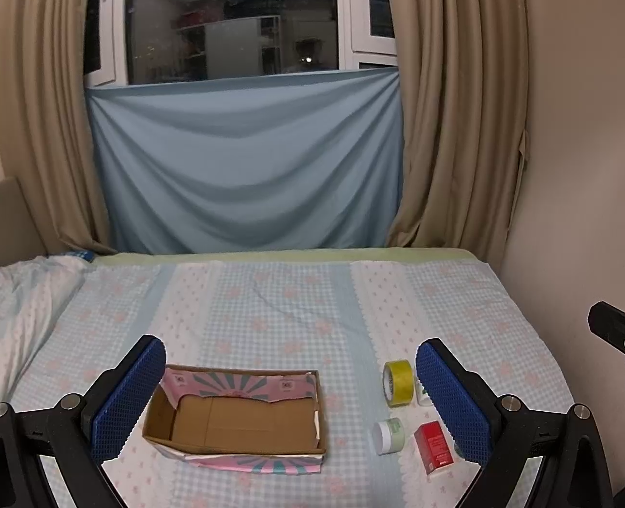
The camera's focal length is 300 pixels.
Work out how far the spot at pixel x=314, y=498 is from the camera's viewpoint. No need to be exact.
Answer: 40 centimetres
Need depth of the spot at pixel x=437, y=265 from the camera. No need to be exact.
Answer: 102 centimetres
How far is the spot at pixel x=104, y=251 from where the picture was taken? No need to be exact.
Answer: 107 centimetres
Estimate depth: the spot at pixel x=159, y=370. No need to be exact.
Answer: 9 centimetres
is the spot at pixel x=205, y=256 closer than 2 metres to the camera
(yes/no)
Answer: yes
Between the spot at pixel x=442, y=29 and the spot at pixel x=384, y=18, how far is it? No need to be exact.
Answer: 28 centimetres
